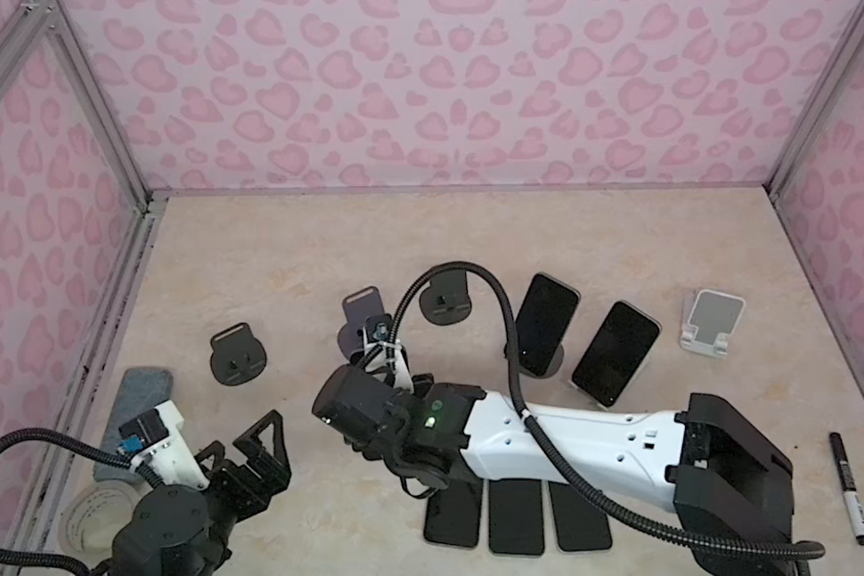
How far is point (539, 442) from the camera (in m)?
0.535
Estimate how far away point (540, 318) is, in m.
0.927
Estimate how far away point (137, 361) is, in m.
1.008
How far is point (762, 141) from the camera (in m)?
1.201
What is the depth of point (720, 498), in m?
0.452
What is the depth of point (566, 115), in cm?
114.7
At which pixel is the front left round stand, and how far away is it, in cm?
(236, 358), 96.1 cm
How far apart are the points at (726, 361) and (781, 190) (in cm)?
42.4
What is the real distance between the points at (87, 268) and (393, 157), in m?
0.547
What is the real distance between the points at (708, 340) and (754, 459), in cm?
53.8
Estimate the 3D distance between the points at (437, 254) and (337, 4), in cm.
43.3
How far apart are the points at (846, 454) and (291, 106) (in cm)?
97.6
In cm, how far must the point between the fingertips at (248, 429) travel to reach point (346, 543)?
22.5
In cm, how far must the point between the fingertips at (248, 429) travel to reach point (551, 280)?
43.5
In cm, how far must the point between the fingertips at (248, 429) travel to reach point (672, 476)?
45.2
